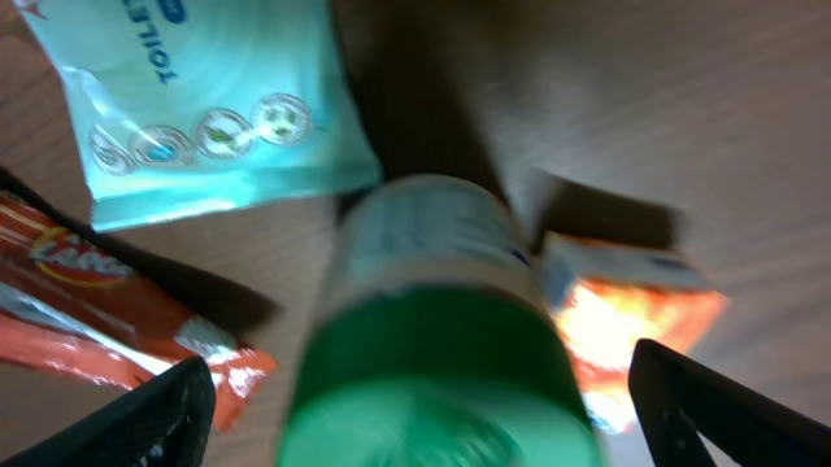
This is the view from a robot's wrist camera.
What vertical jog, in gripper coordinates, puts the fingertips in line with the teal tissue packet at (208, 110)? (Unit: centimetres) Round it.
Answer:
Up by 6 centimetres
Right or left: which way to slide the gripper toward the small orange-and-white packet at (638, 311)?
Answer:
Right
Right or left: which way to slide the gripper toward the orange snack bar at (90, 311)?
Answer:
Left
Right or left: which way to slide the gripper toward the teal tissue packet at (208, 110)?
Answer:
Left
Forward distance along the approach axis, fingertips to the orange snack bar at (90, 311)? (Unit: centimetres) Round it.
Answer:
Around 5 centimetres
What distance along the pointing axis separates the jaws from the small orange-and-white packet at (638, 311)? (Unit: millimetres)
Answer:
Around 37 millimetres
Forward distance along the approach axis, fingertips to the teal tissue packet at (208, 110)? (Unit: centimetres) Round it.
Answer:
Around 3 centimetres
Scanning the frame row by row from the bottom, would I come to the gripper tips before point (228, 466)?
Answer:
No
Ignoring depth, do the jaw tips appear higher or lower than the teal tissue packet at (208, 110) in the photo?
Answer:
Lower
